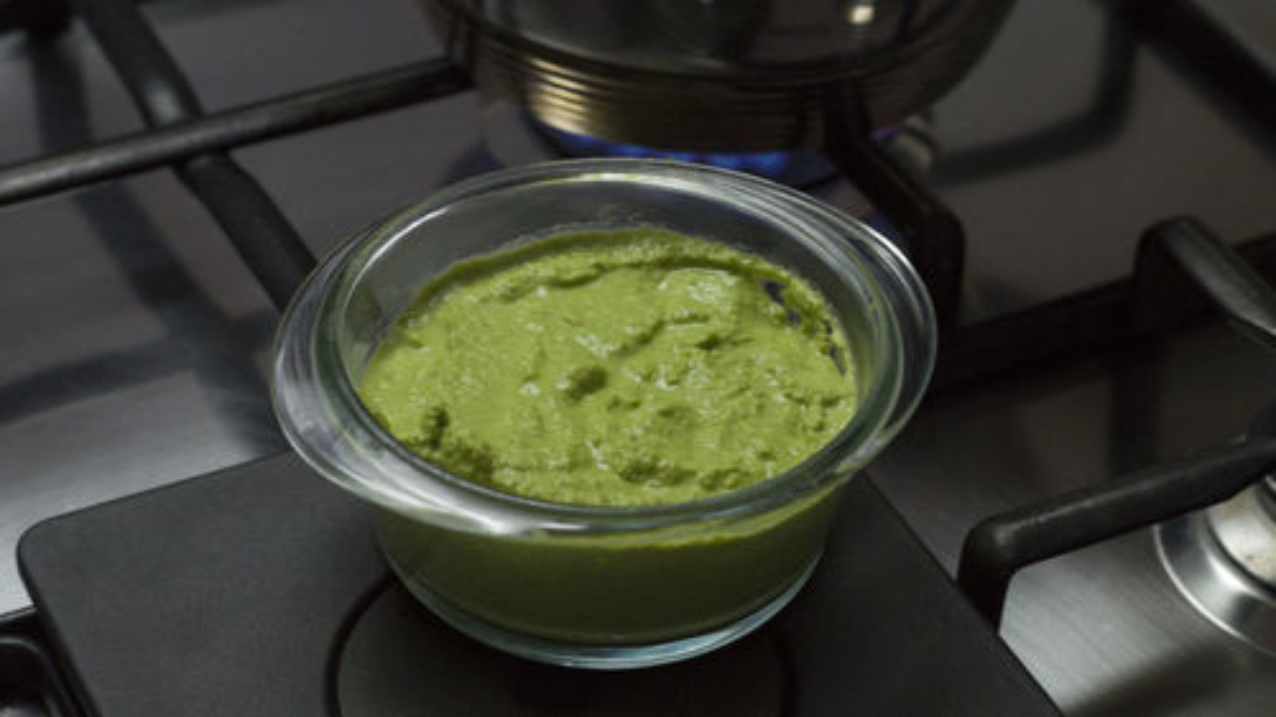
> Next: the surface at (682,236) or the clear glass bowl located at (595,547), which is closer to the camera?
the clear glass bowl located at (595,547)
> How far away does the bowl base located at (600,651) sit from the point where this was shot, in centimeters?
~62.5 cm
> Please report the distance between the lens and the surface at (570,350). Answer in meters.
~0.639 m
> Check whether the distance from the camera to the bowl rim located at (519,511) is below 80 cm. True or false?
true
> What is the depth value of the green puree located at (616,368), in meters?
~0.638 m
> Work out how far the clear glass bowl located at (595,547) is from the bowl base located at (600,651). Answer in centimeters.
~4.8 cm
